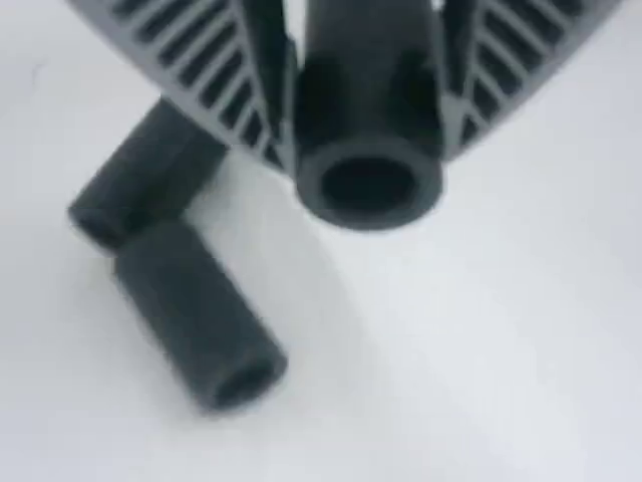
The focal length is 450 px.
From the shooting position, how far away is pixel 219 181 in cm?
17.6

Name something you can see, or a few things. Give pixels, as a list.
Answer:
- black sleeve (370,70)

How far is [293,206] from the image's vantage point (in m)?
0.177

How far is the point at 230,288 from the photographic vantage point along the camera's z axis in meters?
0.170

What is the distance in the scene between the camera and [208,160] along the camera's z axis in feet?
0.548
